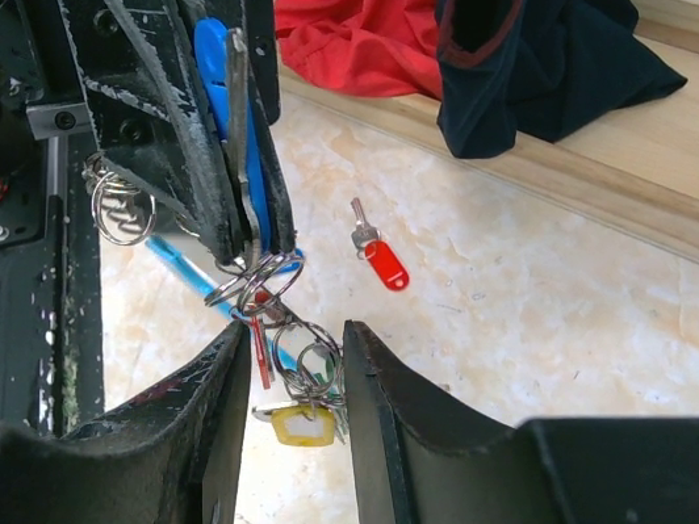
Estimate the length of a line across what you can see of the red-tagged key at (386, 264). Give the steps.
True size ≈ 4.7 cm
Opposite edges: (370, 243), (403, 287)
Size in pixels = √((403 − 370)² + (287 − 243)²) = 55 px
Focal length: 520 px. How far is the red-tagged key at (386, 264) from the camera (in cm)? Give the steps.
Depth = focal length × true size / size in pixels = 520 × 4.7 / 55 = 44.4 cm
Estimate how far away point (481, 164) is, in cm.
45.7
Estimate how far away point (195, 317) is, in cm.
43.1
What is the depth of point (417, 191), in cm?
46.3
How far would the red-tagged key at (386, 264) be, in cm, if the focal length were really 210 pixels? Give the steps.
Depth = focal length × true size / size in pixels = 210 × 4.7 / 55 = 17.9 cm
